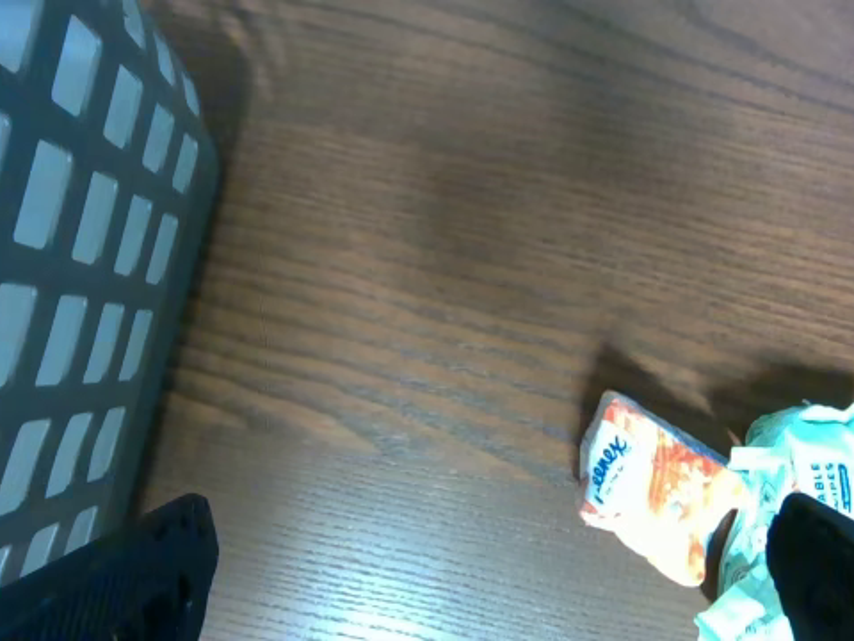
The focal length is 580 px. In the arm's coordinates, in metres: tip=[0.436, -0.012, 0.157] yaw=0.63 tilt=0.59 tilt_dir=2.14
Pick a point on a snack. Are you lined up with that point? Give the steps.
Snack: at (660, 490)
Going straight down, the gripper lands at: (474, 447)
Gap right in the image ≈ 0.069 m
Gap up in the image ≈ -0.013 m
Image right, in the arm's axes = (cos(yaw), sin(yaw)) = (cos(0.63), sin(0.63)) = (0.808, 0.589)
Image up, in the arm's axes = (-sin(yaw), cos(yaw)) = (-0.589, 0.808)
Move = gap right × image right + gap up × image up = 0.069 × (0.808, 0.589) + (-0.013) × (-0.589, 0.808) = (0.063, 0.030) m
Target = tip + move = (0.436, -0.012) + (0.063, 0.030) = (0.499, 0.018) m
Length of the move = √(0.063² + 0.030²) = 0.070 m
Lined up (within 0.02 m)? 0.070 ≥ 0.02, so no
